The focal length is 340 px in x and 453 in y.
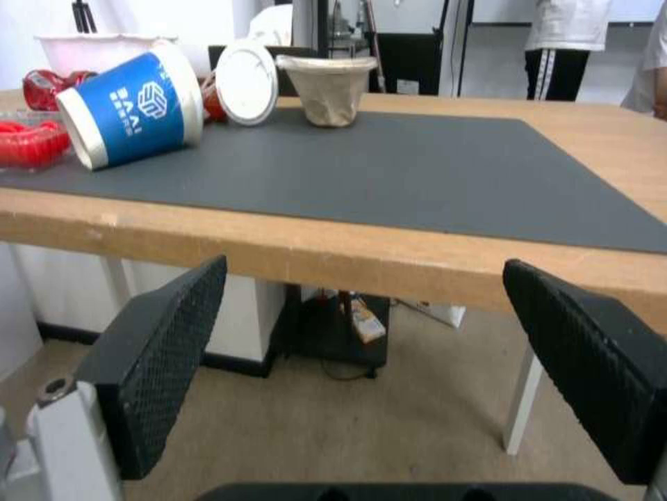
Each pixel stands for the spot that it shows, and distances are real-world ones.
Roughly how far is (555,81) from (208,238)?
211.9 cm

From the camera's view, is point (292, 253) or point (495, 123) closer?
point (292, 253)

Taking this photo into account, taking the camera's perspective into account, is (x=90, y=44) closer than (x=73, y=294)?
Yes

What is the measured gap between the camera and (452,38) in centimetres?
249.6

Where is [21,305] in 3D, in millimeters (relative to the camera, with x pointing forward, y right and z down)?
(1233, -1142, 145)

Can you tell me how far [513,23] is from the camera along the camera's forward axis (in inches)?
87.86

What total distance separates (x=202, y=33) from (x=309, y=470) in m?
0.882

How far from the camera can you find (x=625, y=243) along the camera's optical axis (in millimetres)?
213

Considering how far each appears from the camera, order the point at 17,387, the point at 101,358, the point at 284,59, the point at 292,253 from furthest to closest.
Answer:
1. the point at 17,387
2. the point at 284,59
3. the point at 292,253
4. the point at 101,358

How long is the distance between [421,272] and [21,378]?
154.7 centimetres

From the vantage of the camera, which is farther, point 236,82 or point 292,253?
point 236,82

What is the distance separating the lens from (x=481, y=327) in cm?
139.1

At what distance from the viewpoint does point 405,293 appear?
0.206 meters

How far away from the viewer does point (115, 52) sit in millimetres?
547

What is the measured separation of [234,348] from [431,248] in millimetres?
1070

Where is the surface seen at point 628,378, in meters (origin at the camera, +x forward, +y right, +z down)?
(0.072, 0.063, 0.020)

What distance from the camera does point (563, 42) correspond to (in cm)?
166.9

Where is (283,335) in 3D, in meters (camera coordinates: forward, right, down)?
(1.224, -0.181, 0.225)

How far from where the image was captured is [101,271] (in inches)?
45.94

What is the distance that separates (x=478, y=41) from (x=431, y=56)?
368 mm

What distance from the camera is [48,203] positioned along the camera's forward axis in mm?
274

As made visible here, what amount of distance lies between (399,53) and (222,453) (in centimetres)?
238.1

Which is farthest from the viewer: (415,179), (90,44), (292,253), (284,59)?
(90,44)
